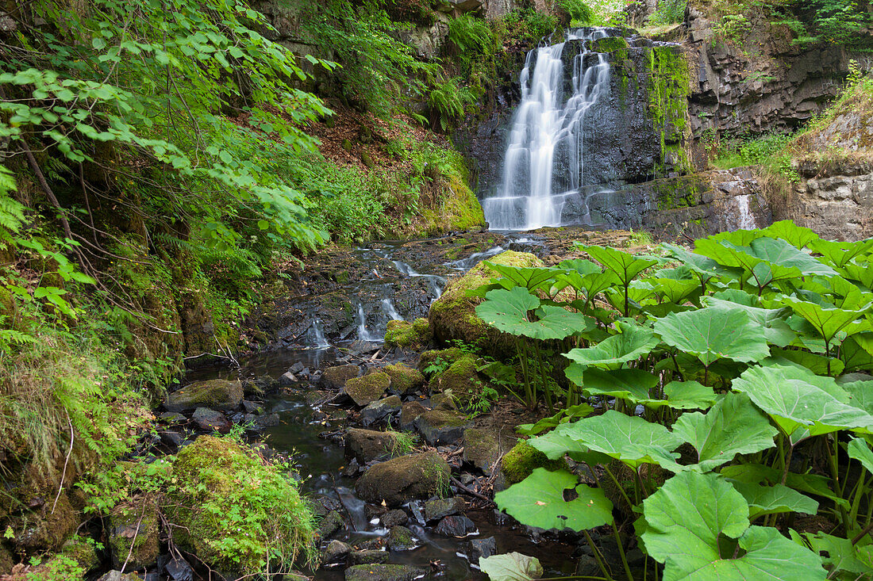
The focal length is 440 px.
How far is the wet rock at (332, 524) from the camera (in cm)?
270.4
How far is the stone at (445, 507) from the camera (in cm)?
281.1
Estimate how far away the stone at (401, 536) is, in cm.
259.8
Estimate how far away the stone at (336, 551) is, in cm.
245.9
